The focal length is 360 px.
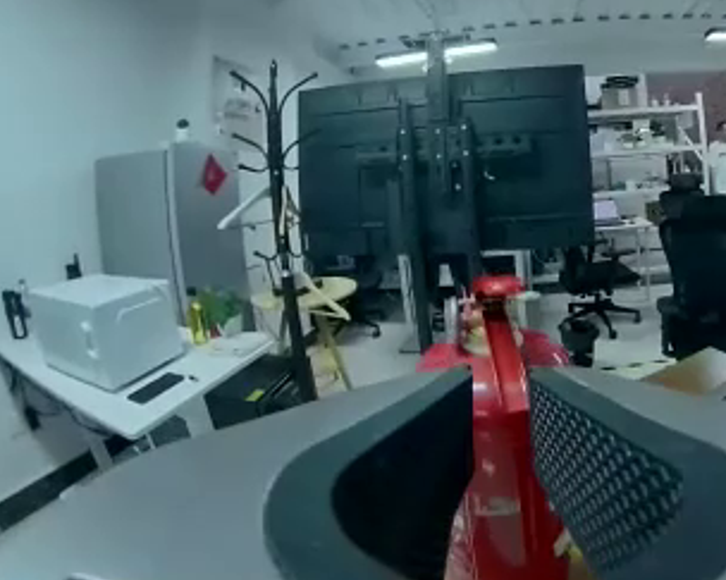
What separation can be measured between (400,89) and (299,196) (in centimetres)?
61.9

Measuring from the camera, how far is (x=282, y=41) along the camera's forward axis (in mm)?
2666

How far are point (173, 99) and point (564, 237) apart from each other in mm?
2270

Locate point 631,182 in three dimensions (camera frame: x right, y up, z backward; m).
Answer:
(2.708, 0.991, -2.875)

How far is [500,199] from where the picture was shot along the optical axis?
1.20m

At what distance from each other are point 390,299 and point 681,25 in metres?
4.40

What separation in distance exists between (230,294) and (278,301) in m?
0.67

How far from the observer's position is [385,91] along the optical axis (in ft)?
4.24

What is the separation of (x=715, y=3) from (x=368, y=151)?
3788 mm

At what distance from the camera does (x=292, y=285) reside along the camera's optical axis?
1412mm

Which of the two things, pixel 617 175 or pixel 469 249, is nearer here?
pixel 469 249

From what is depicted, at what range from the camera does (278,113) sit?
1.25 m

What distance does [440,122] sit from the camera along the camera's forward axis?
113.8cm

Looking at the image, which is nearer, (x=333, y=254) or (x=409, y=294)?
(x=333, y=254)

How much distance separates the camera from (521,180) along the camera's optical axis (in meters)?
1.15

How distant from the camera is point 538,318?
2876mm

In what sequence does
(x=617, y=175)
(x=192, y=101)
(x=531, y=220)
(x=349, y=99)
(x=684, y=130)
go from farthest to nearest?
(x=617, y=175) > (x=684, y=130) > (x=192, y=101) > (x=349, y=99) > (x=531, y=220)

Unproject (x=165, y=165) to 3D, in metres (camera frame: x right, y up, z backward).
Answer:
(-0.893, 0.481, -1.559)

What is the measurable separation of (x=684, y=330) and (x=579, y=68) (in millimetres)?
1331

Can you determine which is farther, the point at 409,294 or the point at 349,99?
the point at 409,294

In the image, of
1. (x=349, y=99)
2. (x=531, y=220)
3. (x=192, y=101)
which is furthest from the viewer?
(x=192, y=101)

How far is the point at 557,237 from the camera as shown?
1.15 metres

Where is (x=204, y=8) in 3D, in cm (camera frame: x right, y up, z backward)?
(-118.2, 166.9, -194.4)
